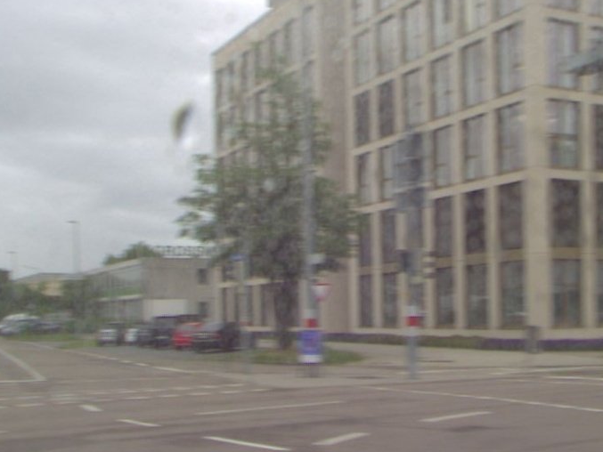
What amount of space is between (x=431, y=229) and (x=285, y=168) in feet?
47.7

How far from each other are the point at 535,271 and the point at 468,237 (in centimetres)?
577

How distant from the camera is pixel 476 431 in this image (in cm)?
1088

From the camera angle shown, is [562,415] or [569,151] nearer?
[562,415]

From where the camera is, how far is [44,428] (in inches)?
472

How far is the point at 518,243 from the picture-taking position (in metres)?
40.4

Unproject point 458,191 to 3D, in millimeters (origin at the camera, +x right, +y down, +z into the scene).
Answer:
(7973, -1627, 44352)

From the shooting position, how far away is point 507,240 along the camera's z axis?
41.1 metres

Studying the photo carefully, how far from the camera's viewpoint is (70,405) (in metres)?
15.7

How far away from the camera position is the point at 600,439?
9.71m

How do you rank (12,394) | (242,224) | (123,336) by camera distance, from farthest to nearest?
(123,336), (242,224), (12,394)

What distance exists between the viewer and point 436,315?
4602 centimetres

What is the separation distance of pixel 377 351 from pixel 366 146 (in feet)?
55.6

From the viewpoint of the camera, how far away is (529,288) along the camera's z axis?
1541 inches

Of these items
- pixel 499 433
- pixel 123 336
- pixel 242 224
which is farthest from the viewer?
pixel 123 336

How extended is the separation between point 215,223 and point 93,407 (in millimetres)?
20322

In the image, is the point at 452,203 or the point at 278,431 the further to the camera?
the point at 452,203

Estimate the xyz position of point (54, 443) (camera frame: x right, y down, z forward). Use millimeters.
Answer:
(-2915, 2476, 10292)

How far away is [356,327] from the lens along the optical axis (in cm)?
5314

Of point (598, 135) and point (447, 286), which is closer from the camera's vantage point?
point (598, 135)

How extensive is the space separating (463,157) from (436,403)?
31.1 metres

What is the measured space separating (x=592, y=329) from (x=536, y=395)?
85.4ft

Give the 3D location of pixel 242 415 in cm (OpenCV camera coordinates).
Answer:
(-88, 277, 1306)
